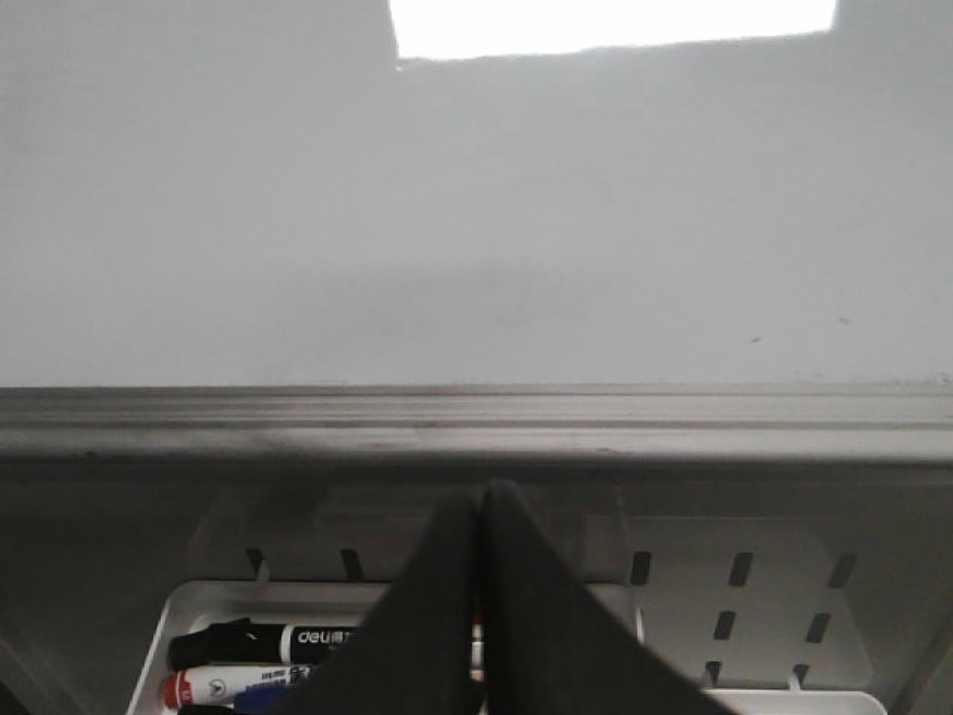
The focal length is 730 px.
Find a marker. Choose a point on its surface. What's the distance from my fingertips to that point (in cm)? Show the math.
Where the fingertips would meet: pixel (486, 539), depth: about 11.7 cm
Marker: pixel (240, 641), depth: about 30.2 cm
Forward = object depth - fingertip depth = 30.2 - 11.7 = 18.5 cm
Right of the fingertips: about -10.0 cm
Down from the fingertips: about 9.1 cm
Total distance = sqrt(forward^2 + right^2 + down^2) = sqrt(18.5^2 + (-10.0)^2 + 9.1^2) = 22.9 cm
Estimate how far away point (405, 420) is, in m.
0.189
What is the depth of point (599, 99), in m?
0.205
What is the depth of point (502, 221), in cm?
20.5
